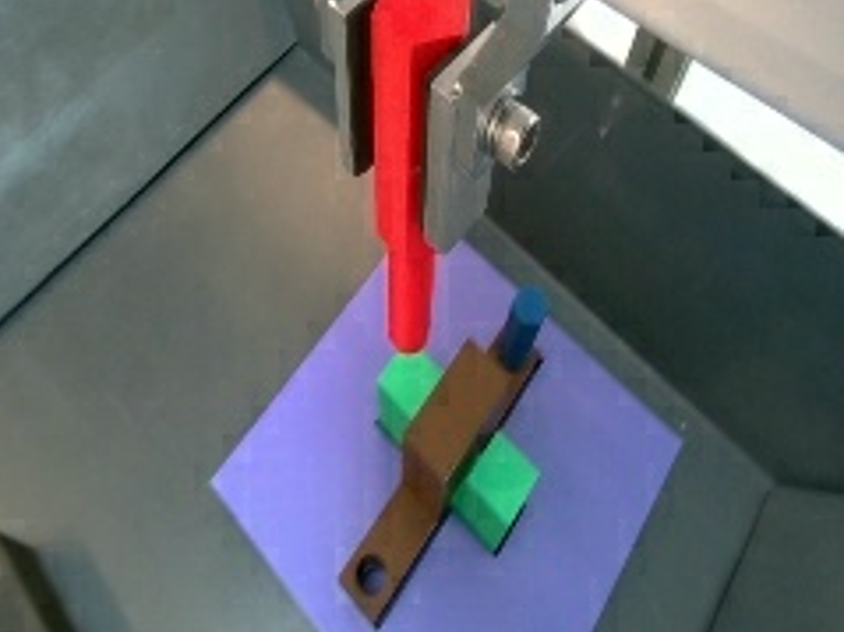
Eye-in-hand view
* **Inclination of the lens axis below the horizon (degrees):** 63
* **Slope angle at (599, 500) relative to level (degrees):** 0
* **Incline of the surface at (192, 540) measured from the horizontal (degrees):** 0
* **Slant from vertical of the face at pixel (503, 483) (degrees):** 90
